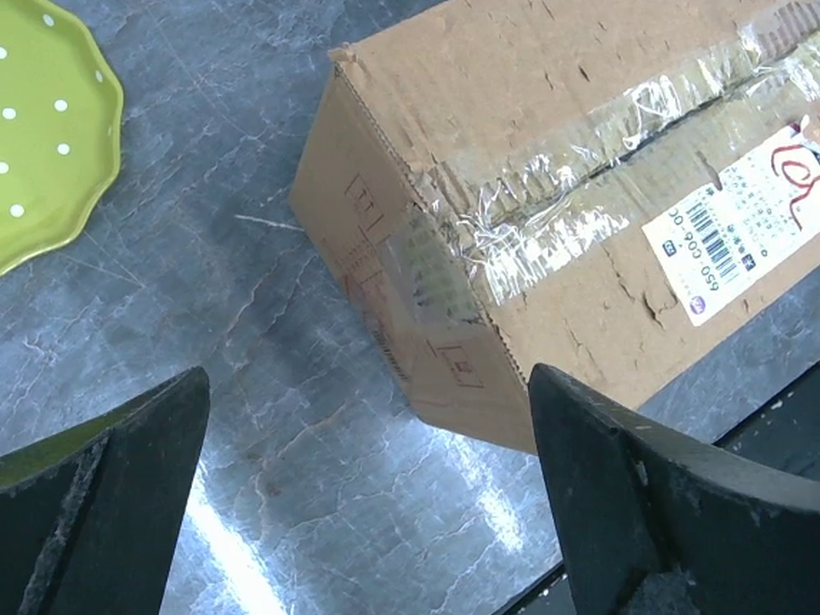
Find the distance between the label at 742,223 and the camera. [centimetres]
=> 25.4 centimeters
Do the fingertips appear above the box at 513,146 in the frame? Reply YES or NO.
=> NO
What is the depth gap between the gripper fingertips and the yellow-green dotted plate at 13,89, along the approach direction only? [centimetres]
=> 24.7 centimeters
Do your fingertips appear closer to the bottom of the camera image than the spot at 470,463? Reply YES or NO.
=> NO
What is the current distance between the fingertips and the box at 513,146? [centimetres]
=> 12.7 centimeters
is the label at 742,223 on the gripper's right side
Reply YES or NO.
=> YES
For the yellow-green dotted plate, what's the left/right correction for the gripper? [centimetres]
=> 22.5 centimeters to the left
